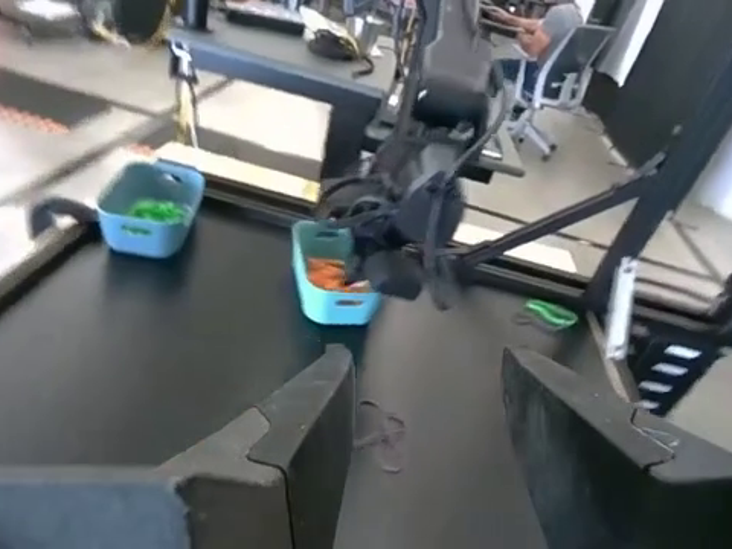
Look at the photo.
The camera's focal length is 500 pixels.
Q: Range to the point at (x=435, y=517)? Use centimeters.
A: 42.1
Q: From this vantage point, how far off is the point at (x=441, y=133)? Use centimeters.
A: 44.5
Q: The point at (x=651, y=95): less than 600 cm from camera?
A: Yes
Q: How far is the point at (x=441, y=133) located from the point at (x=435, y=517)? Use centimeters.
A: 33.9
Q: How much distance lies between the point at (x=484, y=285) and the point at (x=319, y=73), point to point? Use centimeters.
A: 53.4
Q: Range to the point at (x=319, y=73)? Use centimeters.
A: 96.0
